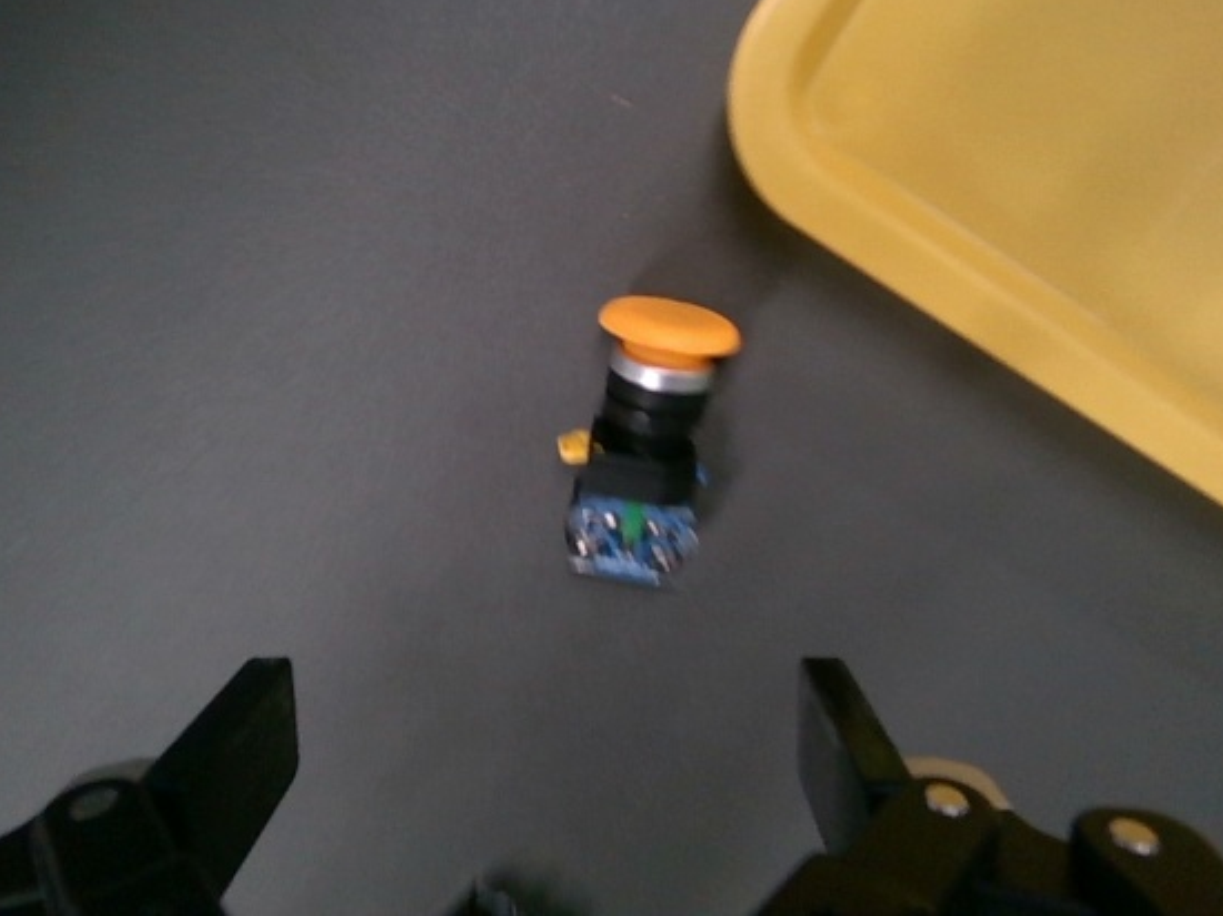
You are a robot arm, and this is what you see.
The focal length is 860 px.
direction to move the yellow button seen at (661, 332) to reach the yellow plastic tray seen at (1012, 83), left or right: right
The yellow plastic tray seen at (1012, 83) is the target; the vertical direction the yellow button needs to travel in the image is up.
